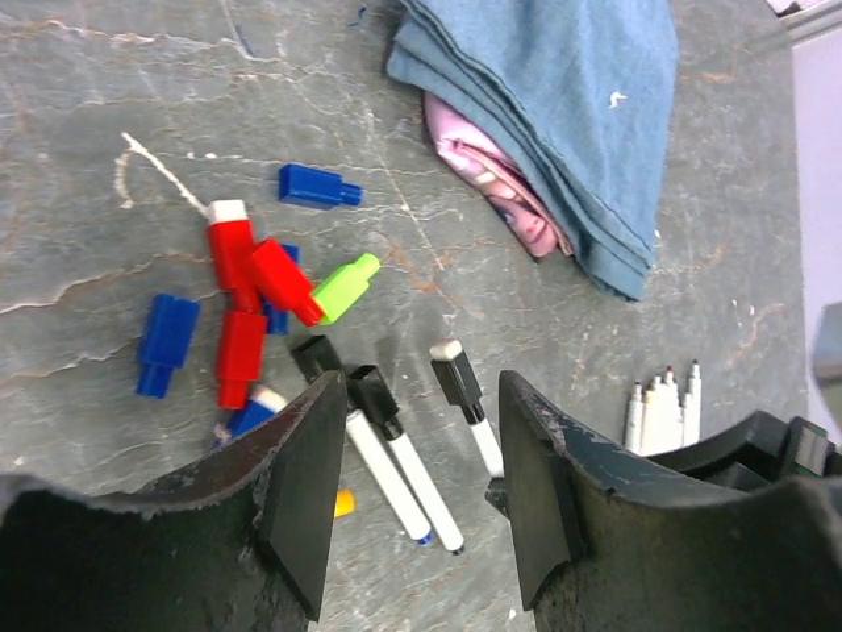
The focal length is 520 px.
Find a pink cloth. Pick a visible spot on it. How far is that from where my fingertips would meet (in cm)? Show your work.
Where the fingertips would meet: pixel (420, 381), depth ≈ 14.9 cm
Pink cloth: pixel (463, 145), depth ≈ 25.1 cm
Ahead = object depth − fingertip depth = 25.1 − 14.9 = 10.2 cm
Right of the fingertips ≈ 1.9 cm
Down from the fingertips ≈ -10.2 cm
Total distance = √(ahead² + right² + down²) = √(10.2² + 1.9² + (-10.2)²) = 14.5 cm
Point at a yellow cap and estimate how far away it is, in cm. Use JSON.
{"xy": [346, 507], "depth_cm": 20.2}
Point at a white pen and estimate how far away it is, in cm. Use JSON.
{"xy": [636, 398], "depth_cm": 36.1}
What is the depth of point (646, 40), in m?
0.298
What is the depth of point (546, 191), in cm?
27.2
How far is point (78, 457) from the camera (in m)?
0.156
